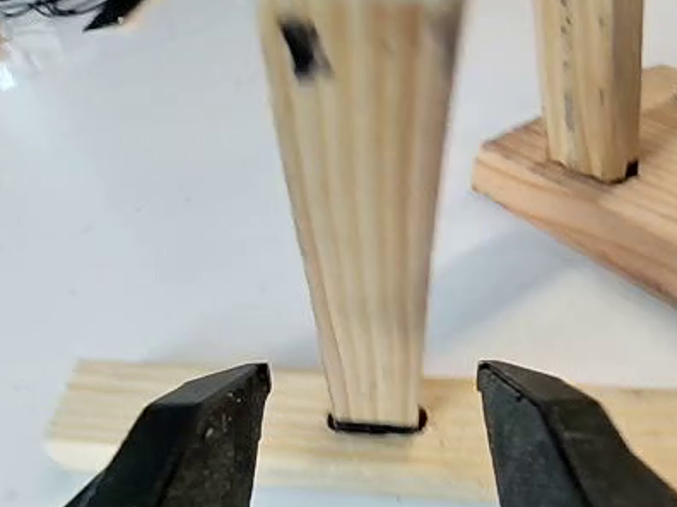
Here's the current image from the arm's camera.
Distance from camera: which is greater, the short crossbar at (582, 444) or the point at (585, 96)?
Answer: The point at (585, 96).
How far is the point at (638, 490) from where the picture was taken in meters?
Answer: 0.056 m.
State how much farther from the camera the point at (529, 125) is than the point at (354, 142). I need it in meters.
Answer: 0.180 m.
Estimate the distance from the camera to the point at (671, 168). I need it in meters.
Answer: 0.227 m.
